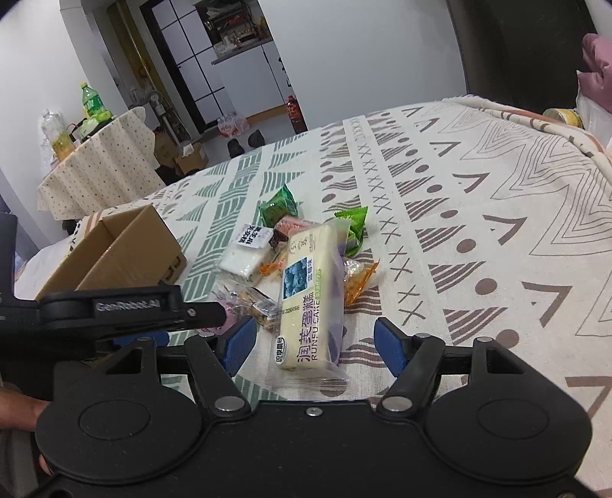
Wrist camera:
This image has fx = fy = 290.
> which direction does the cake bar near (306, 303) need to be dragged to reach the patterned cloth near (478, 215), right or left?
right
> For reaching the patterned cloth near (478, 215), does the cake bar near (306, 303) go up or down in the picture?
up
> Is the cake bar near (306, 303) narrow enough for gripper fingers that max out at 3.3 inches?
yes
